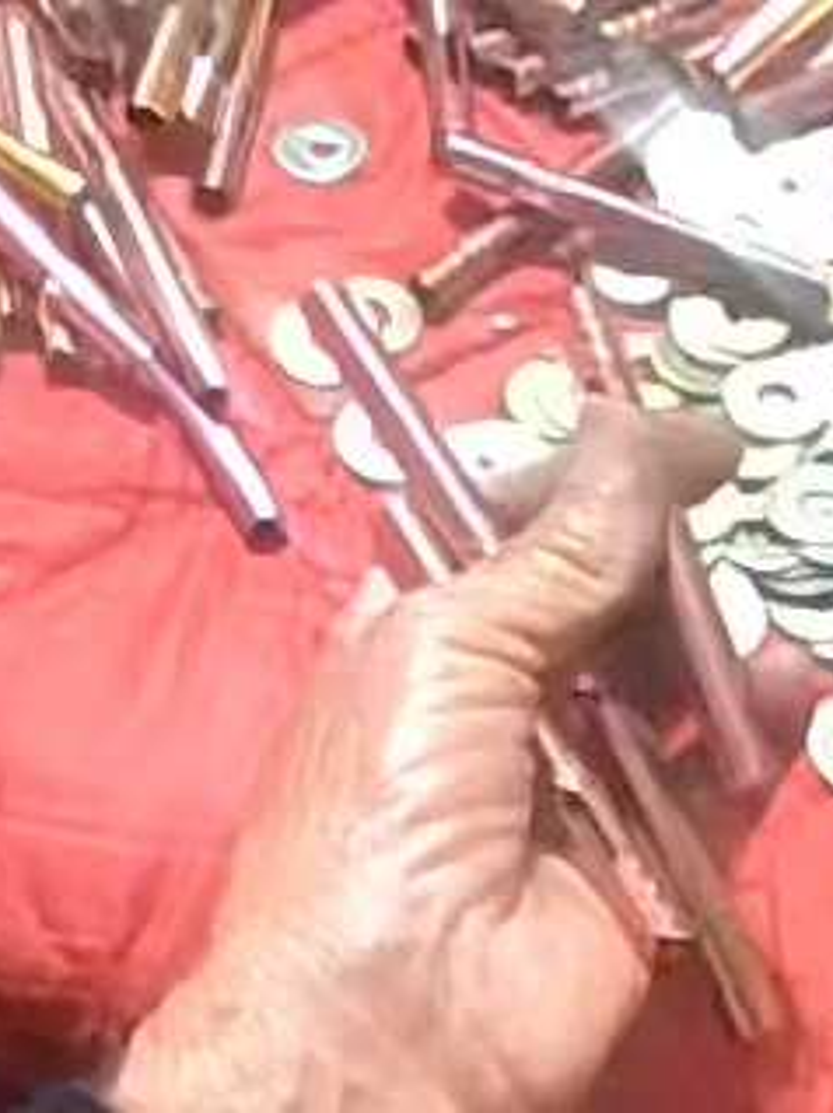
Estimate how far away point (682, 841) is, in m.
0.335
